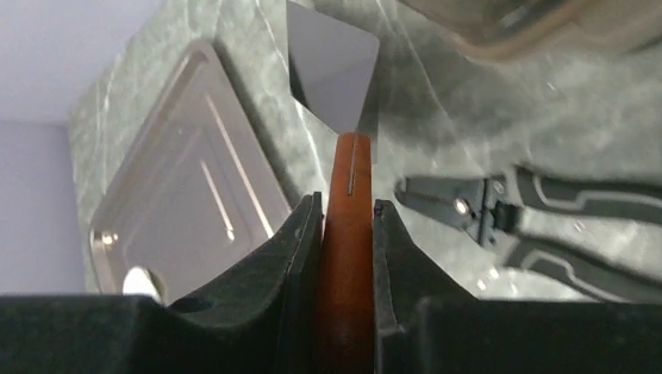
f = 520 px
**Depth to the surface at column 245, row 324, please.
(A) 0.059 metres (B) 0.110 metres**
(A) 0.059 metres

**Depth check: is the surface at column 308, row 117 in front of the surface at column 204, row 265 from the camera's point of view?
(A) No (B) Yes**
(B) Yes

**Camera-to-surface at column 42, row 105 range?
(A) 0.713 metres (B) 1.537 metres**
(A) 0.713 metres

**From this vantage point, how far off is the surface at column 62, row 42?
(A) 0.408 metres (B) 0.287 metres (C) 0.579 metres (D) 0.823 metres**
(C) 0.579 metres

